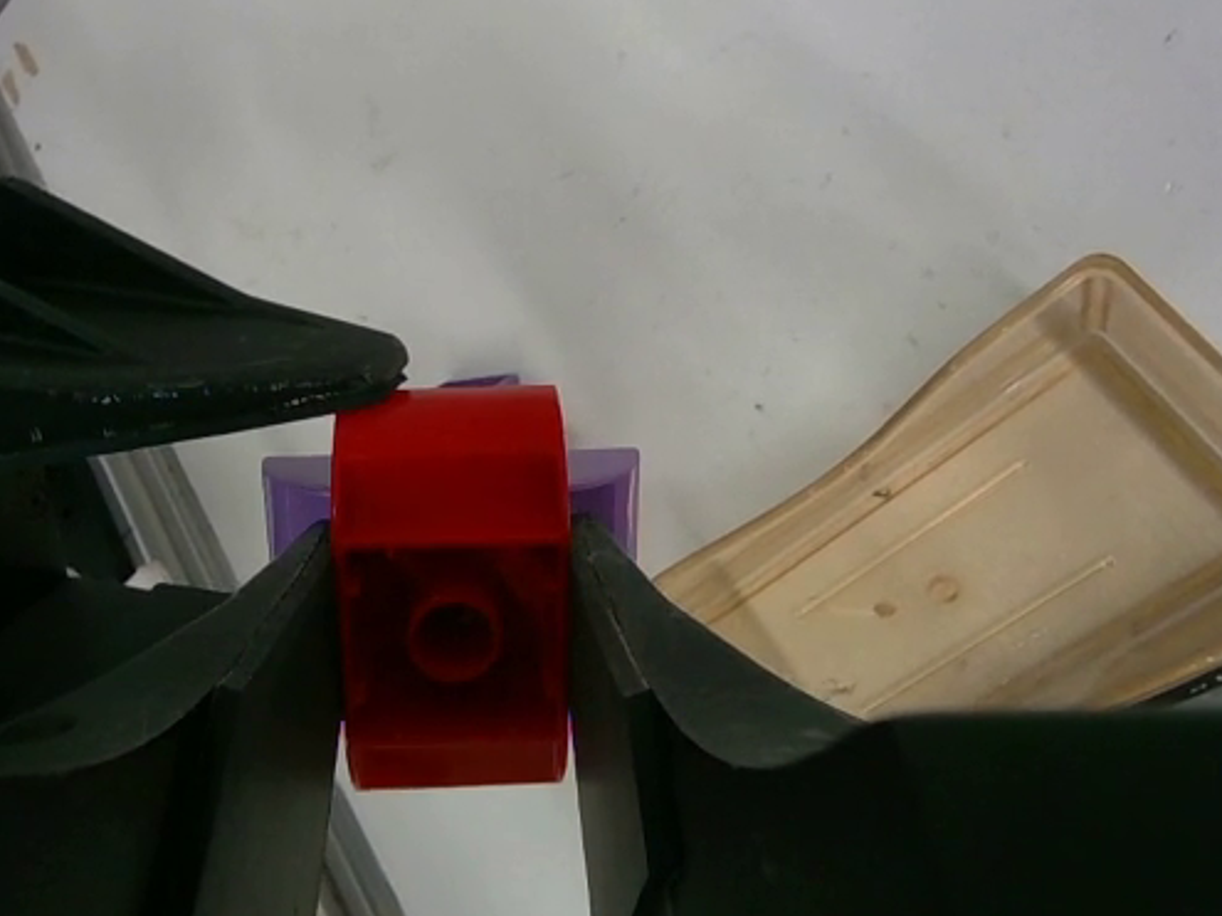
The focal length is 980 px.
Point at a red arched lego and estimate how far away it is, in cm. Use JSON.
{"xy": [448, 492], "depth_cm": 12.9}
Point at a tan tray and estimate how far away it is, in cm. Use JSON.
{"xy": [1045, 539], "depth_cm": 26.0}
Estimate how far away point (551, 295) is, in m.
0.347
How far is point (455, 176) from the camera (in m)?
0.374
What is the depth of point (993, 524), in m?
0.267
